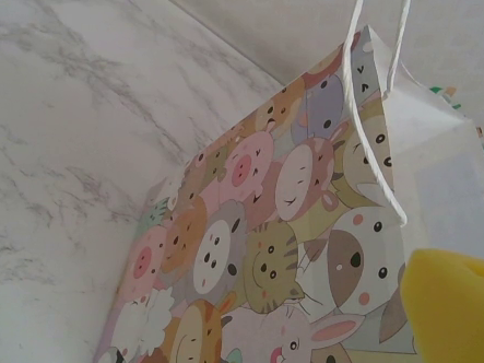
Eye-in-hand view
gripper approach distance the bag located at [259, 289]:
0.09 m
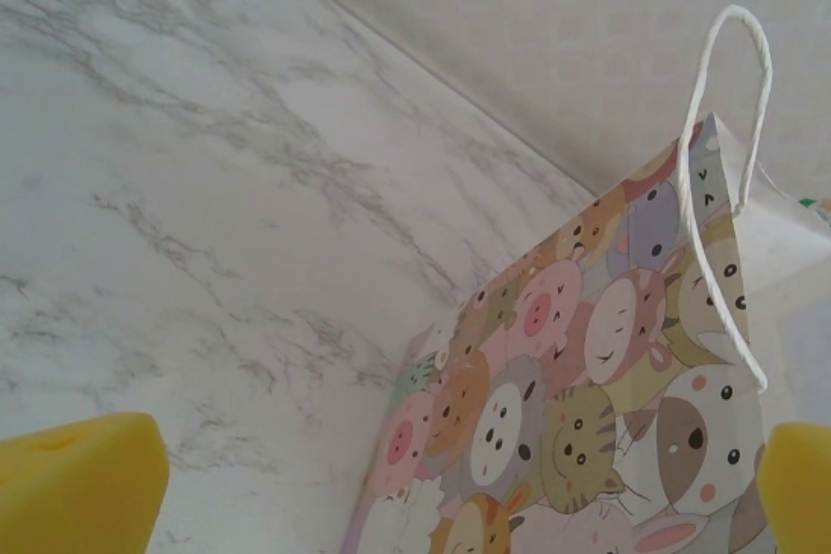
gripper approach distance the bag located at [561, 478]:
0.09 m
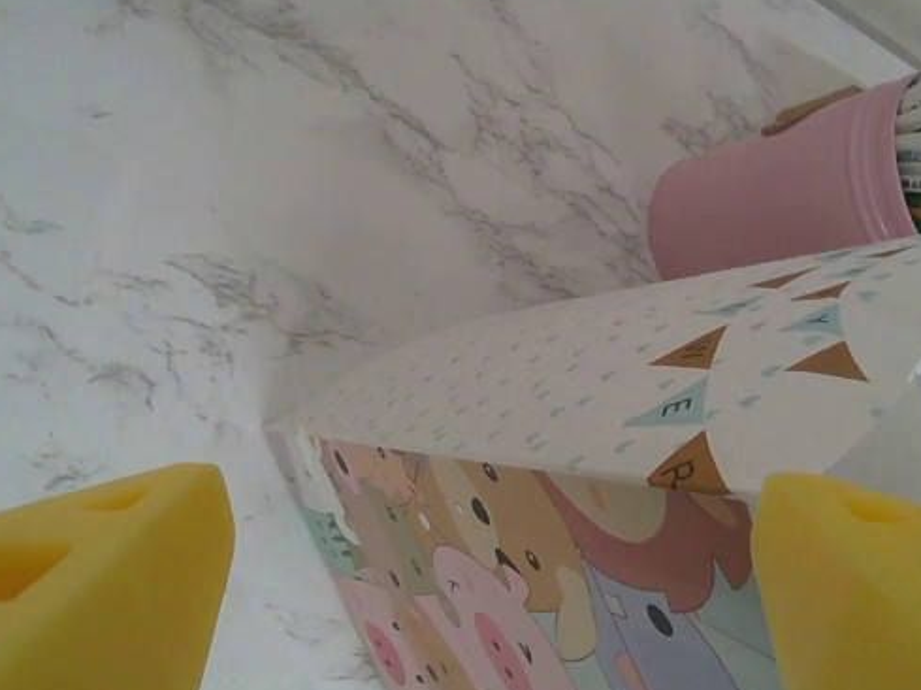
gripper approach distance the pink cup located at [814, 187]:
0.27 m
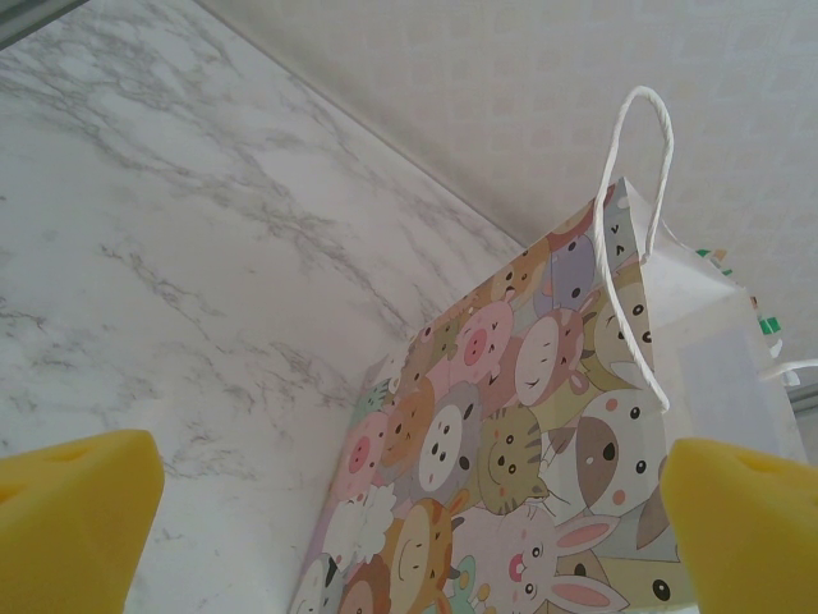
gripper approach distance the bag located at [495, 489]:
0.09 m
